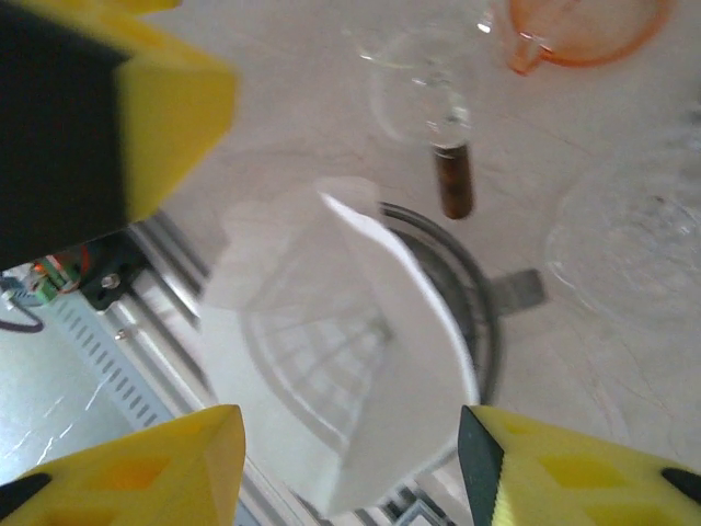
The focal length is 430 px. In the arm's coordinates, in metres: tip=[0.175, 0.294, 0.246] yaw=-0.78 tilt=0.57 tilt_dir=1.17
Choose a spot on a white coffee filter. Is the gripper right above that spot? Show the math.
White coffee filter: at (351, 363)
Going straight down, the gripper lands at: (406, 354)
Error right in the image ≈ -0.025 m
Error up in the image ≈ -0.003 m
Image right, in the arm's axes = (cos(yaw), sin(yaw)) = (cos(-0.78), sin(-0.78)) = (0.711, -0.703)
Image up, in the arm's axes = (-sin(yaw), cos(yaw)) = (0.703, 0.711)
Move = error right × image right + error up × image up = -0.025 × (0.711, -0.703) + (-0.003) × (0.703, 0.711) = (-0.020, 0.015) m
New position = tip + move = (0.175, 0.294) + (-0.020, 0.015) = (0.155, 0.309) m
Length of the move = √((-0.020)² + 0.015²) = 0.025 m
Lined up (within 0.02 m)? 0.025 ≥ 0.02, so no
